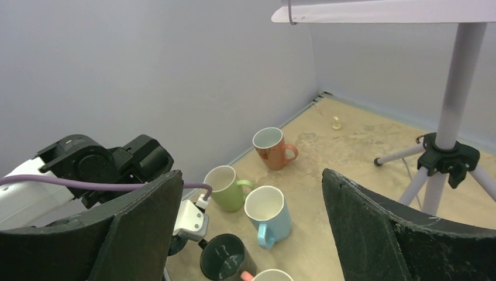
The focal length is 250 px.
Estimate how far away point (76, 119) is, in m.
0.557
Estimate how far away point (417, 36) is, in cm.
57.2
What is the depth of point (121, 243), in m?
0.080
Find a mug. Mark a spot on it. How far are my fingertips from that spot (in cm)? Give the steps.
Where the fingertips would meet: at (249, 189), depth ≈ 14.8 cm
Mug: at (265, 206), depth ≈ 55.9 cm
Ahead = object depth - fingertip depth = 55.9 - 14.8 = 41.1 cm
Right of the fingertips ≈ 3.1 cm
Down from the fingertips ≈ 11.1 cm
Straight-line distance = √(ahead² + right² + down²) = √(41.1² + 3.1² + 11.1²) = 42.7 cm
